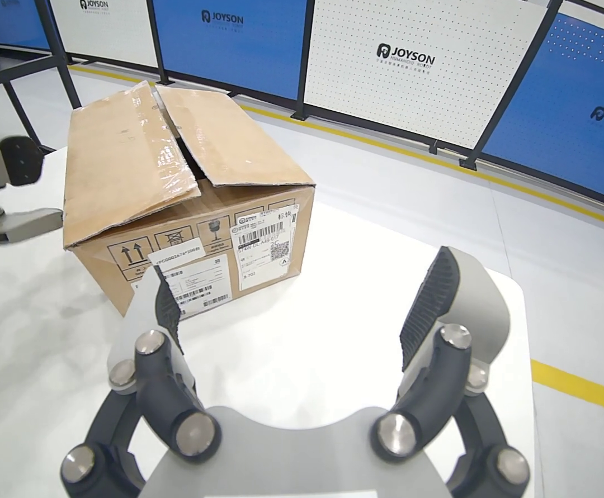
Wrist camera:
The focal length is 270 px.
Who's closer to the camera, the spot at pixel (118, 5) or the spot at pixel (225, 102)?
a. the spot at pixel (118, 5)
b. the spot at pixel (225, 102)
b. the spot at pixel (225, 102)
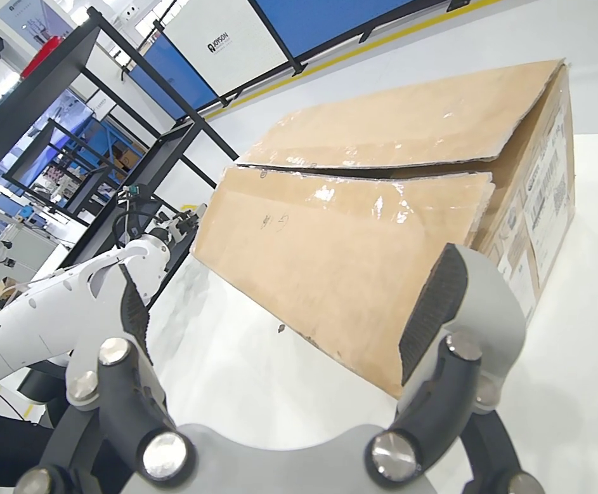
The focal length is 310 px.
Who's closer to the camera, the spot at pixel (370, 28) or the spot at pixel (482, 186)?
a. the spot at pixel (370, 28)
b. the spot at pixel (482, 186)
b. the spot at pixel (482, 186)
